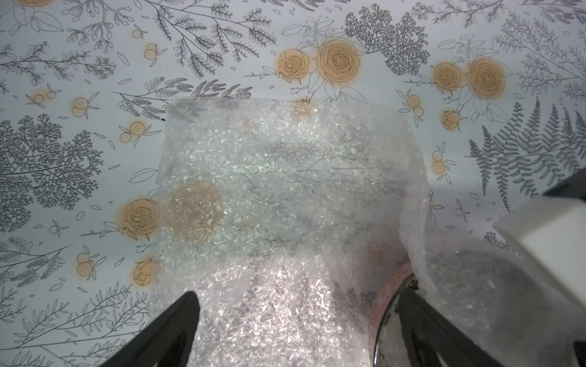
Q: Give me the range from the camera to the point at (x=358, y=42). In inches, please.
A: Somewhere near 7.5 in.
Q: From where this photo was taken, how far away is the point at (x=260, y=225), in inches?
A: The camera is 6.6 in from the point at (x=260, y=225).
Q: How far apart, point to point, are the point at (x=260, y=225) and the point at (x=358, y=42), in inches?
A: My estimate is 7.0 in.
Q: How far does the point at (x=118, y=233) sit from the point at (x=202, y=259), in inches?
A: Close to 2.6 in.
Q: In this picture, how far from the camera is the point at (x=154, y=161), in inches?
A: Approximately 6.5 in.
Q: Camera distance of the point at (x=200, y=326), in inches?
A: Looks like 6.2 in.
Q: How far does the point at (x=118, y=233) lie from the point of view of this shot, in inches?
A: It's roughly 6.3 in from the lens.
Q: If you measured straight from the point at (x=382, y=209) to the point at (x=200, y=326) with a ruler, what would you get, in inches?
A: About 6.7 in, straight-line.
